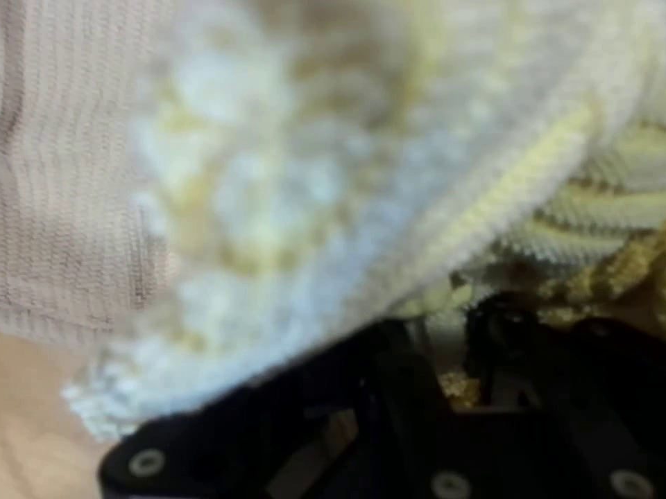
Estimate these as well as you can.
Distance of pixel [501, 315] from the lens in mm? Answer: 137 millimeters
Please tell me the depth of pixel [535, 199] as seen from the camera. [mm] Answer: 104 millimeters
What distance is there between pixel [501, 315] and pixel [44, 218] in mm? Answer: 176 millimeters
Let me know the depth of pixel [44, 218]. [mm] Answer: 202 millimeters
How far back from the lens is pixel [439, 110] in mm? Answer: 99 millimeters
